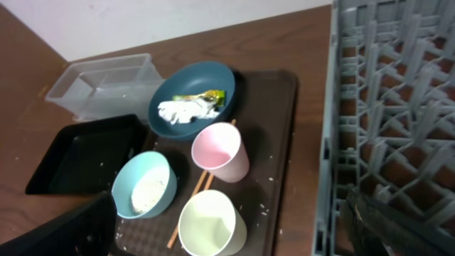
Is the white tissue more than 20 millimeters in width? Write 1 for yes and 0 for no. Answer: 1
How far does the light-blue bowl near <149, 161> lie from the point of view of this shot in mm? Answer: Roughly 437 millimeters from the viewpoint.
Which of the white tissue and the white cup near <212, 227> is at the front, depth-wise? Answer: The closer one is the white cup.
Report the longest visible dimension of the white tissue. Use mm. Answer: Approximately 123 millimeters.
